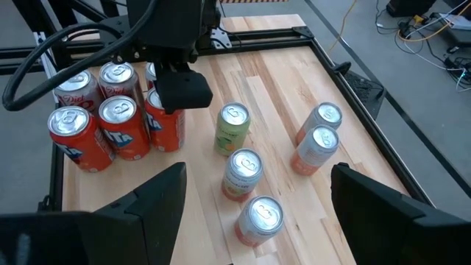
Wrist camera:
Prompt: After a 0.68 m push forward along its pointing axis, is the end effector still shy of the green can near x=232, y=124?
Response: No.

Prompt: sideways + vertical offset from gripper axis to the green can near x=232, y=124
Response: The in-plane displacement from the gripper axis to the green can near x=232, y=124 amounts to 0.023 m to the left and 0.087 m down.

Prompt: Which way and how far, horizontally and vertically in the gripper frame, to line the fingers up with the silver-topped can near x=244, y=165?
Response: Move 0.002 m to the left and 0.139 m down.

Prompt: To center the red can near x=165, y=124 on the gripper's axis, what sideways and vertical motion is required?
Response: The sideways and vertical offset from the gripper's axis to the red can near x=165, y=124 is 0.135 m to the left and 0.070 m down.

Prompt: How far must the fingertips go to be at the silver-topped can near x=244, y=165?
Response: Something like 0.299 m.

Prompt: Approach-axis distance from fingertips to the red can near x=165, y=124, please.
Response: Estimated 0.283 m.

